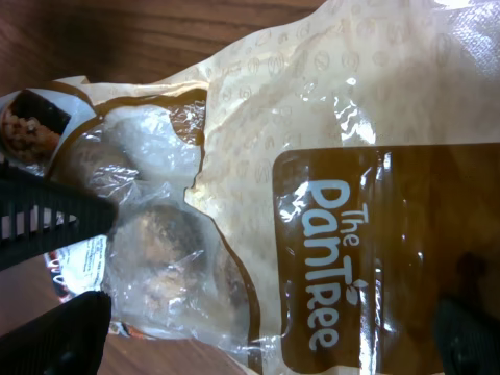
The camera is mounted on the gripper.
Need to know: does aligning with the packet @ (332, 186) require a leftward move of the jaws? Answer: Nope.
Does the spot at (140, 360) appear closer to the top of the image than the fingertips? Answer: Nope.
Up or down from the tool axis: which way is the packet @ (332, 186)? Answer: Up.
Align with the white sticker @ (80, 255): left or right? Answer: Left.
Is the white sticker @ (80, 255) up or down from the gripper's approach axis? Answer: Down.
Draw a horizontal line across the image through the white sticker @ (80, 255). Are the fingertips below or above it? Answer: Below.
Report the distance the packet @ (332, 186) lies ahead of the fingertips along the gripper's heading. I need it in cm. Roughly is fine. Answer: ~2cm.
